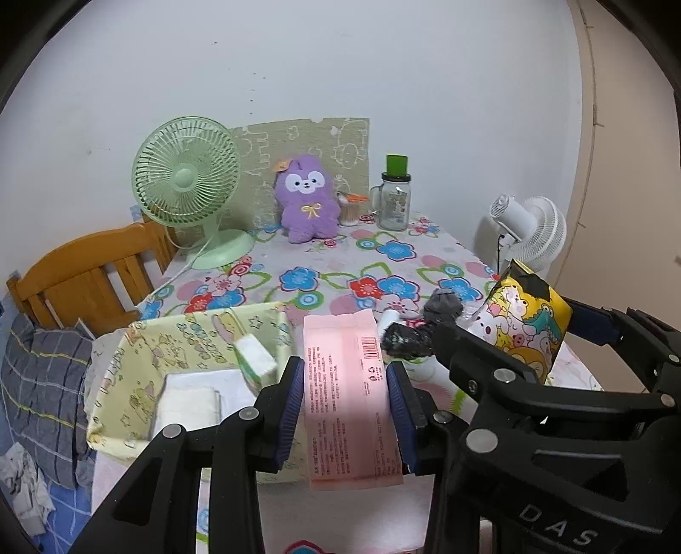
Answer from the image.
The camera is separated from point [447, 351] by ten centimetres.
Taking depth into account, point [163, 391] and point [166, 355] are five centimetres apart.
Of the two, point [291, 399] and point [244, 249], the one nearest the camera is point [291, 399].
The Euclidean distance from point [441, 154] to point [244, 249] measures sixty-three centimetres.
